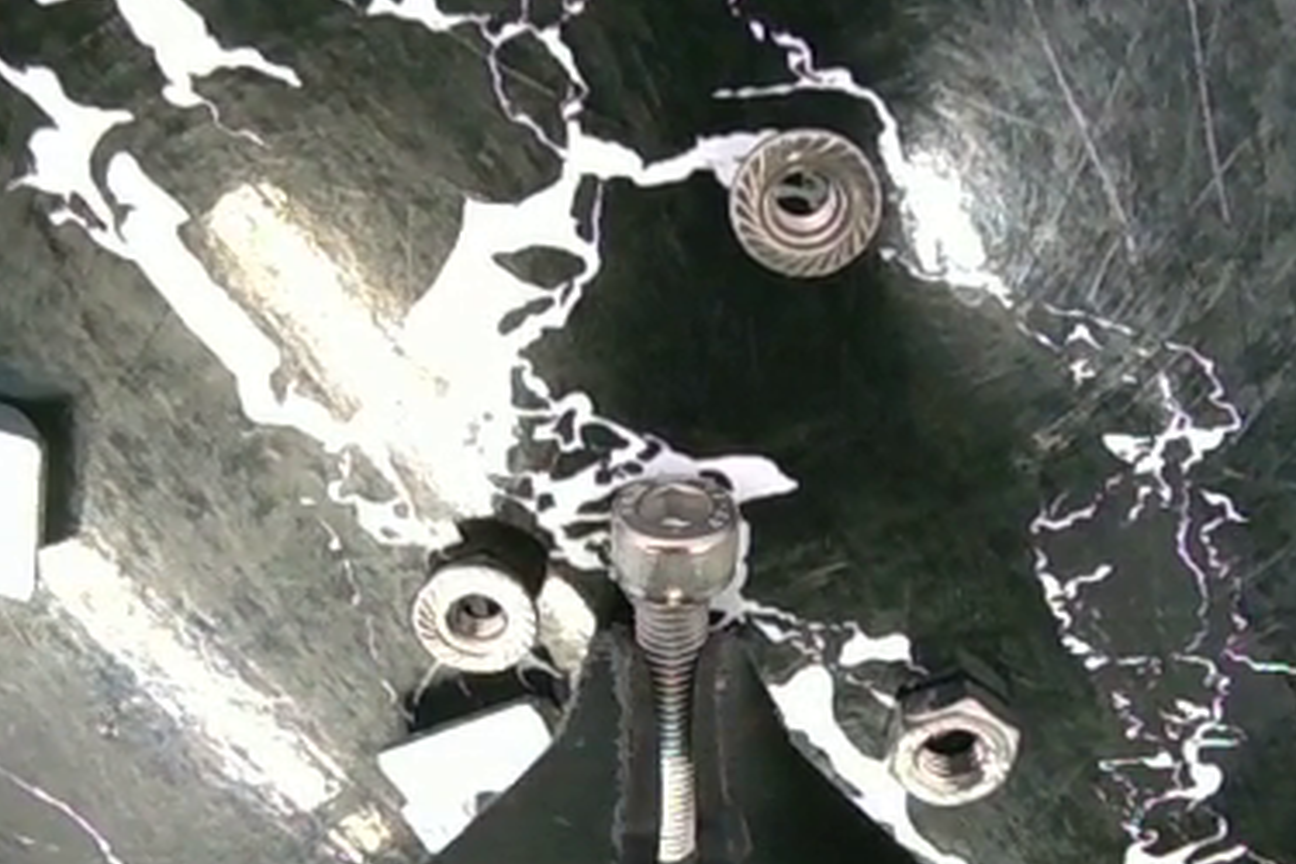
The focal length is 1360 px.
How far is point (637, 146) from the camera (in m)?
0.124
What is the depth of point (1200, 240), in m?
0.128
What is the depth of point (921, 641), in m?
0.151
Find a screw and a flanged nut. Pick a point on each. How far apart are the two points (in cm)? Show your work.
Screw: pixel (675, 530), depth ≈ 13.6 cm
Flanged nut: pixel (952, 741), depth ≈ 15.6 cm
Difference in the image plane ≈ 4.0 cm
Depth difference = 15.6 − 13.6 = 2.0 cm
Total distance = √(difference in the image plane² + depth difference²) = √(4.0² + 2.0²) = 4.5 cm
